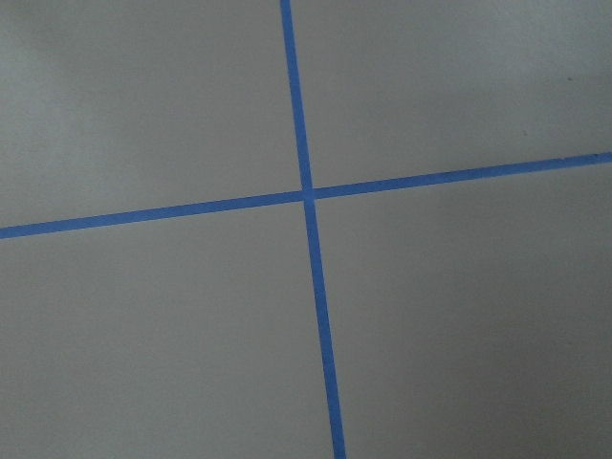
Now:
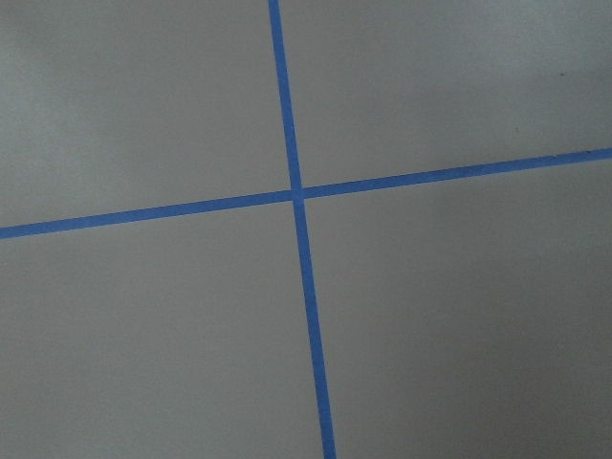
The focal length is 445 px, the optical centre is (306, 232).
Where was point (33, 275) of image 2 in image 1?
[78, 354]
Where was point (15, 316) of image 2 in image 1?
[57, 396]
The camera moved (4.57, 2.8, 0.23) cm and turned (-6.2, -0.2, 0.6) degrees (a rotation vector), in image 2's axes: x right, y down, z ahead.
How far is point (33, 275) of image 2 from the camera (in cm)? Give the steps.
Same point in image 1: (78, 354)
Lens distortion: small
Without the rotation = (78, 354) rotated by (6.2, 0.2, -0.6) degrees = (86, 306)
Disparity in x = 86 - 33 = 53 px
Pixels from centre = 86 - 306 = -220 px
Depth = (focal length · move right - pixels from centre · move ahead) / disparity = (445 · 4.57 - (-220) · 0.23) / 53 = (2033.65 - (-50.6)) / 53 = 2084.25 / 53 = 39.3 cm
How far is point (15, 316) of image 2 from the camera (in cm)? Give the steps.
Same point in image 1: (57, 396)
Lens distortion: small
Without the rotation = (57, 396) rotated by (6.2, 0.2, -0.6) degrees = (69, 345)
Disparity in x = 69 - 15 = 54 px
Pixels from centre = 69 - 306 = -237 px
Depth = (focal length · move right - pixels from centre · move ahead) / disparity = (445 · 4.57 - (-237) · 0.23) / 54 = (2033.65 - (-54.51)) / 54 = 2088.16 / 54 = 38.7 cm
